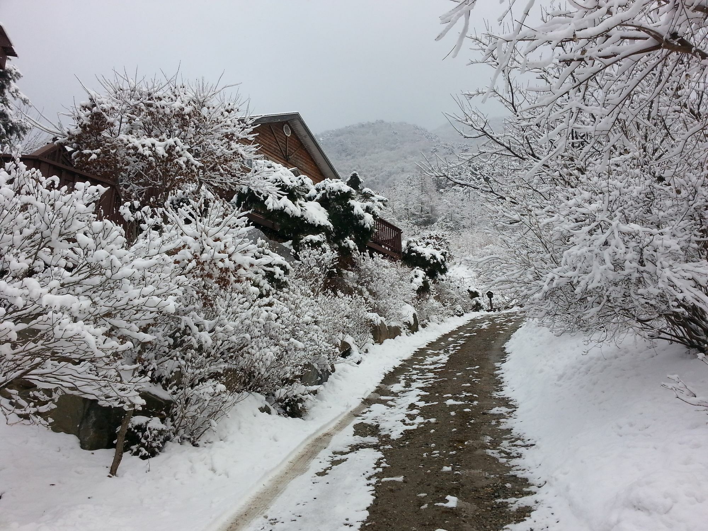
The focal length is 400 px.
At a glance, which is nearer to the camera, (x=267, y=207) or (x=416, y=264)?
(x=267, y=207)

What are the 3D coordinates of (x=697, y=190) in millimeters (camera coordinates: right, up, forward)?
(3318, 726, 3848)

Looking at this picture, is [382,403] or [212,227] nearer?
[212,227]

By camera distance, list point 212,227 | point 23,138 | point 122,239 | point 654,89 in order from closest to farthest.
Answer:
point 654,89, point 122,239, point 212,227, point 23,138

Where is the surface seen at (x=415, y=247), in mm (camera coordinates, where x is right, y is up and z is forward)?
(3285, 975, 21312)

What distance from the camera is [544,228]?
5645mm

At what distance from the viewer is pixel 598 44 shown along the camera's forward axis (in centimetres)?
247

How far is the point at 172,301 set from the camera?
13.4 ft

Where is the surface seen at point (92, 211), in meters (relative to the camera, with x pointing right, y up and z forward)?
(-2.45, 0.51, 3.75)

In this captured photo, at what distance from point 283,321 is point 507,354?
26.1ft

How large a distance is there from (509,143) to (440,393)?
519cm

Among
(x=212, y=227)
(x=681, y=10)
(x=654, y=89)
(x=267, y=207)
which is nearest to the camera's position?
(x=681, y=10)

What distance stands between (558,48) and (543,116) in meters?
4.81

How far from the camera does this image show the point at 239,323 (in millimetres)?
5477

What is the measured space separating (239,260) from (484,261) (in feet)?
12.1

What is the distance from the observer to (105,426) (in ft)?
15.8

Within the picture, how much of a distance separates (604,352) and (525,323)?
8797 mm

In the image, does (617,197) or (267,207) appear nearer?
(617,197)

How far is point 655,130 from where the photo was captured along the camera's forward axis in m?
4.06

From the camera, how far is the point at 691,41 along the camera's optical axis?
13.5ft

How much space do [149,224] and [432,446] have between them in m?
4.89

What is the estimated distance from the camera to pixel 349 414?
25.2 ft

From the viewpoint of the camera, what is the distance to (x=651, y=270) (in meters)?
3.97
